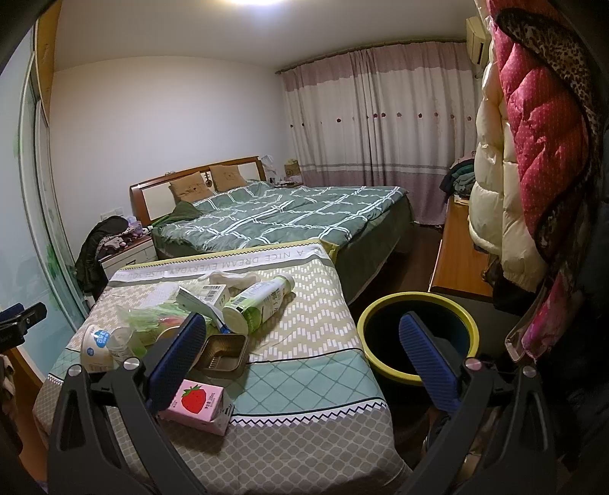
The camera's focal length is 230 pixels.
**Where along the depth axis is the patterned cloth at (309,427), counting from the camera? (Unit: cm) Reply in plain English.**
The depth is 19.9 centimeters.

**Could you tell me the width of the bottle at (248,310)? (Unit: cm) Reply in plain English.**
About 5.8 centimeters.

**need distance the patterned cloth at (309,427) to the yellow-rimmed bin at (447,320)
(Unit: cm) Reply in plain English.**
Roughly 36.9 centimeters in a straight line.

**So how far away from us is the bottle at (248,310) in this picture? (Unit: cm) Reply in plain English.**
33.0 centimeters from the camera.

